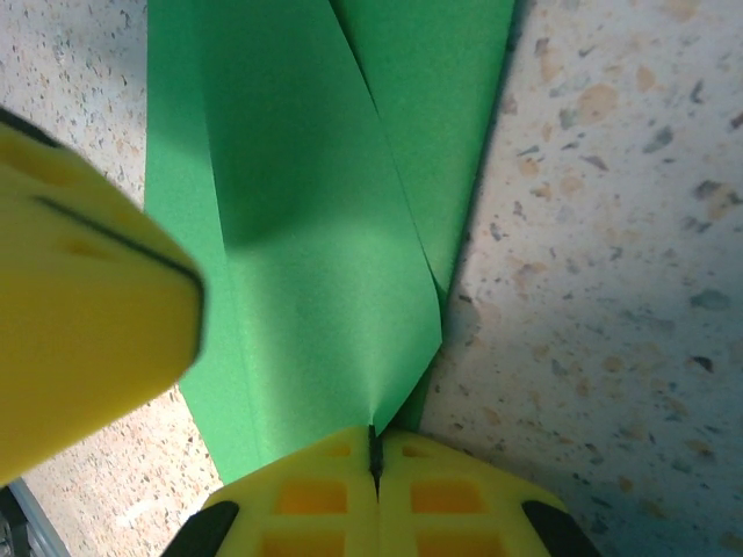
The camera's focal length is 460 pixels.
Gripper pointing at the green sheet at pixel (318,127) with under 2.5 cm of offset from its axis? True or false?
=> False.
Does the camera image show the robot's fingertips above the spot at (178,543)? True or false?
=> True.
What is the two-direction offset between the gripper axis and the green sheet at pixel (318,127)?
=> Left 1.1 cm; up 6.1 cm.
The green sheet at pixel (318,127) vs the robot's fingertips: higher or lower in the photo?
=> Higher.
